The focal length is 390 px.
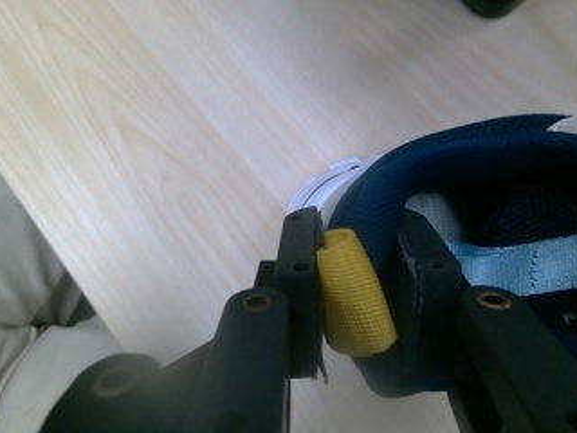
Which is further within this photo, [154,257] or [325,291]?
[154,257]

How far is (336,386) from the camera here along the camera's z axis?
17.4 cm

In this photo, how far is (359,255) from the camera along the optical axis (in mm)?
82

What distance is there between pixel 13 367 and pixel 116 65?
281mm

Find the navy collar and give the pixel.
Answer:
(511, 170)

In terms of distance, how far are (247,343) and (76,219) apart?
18.7 centimetres

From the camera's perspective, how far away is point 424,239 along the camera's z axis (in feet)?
0.277

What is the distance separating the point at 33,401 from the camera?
31.0 centimetres

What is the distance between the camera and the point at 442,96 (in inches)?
6.74

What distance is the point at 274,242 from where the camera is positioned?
0.609 ft

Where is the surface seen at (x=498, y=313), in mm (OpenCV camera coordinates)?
(36, 17, 65)

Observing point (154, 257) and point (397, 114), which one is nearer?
point (397, 114)

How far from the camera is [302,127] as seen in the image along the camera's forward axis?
7.34 inches

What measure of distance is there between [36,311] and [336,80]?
36.9 centimetres

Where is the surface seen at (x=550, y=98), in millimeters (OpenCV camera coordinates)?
(113, -51, 160)

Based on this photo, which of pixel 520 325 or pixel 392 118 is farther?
pixel 392 118

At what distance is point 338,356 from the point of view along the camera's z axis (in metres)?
0.174

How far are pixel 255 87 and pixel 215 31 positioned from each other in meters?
0.038
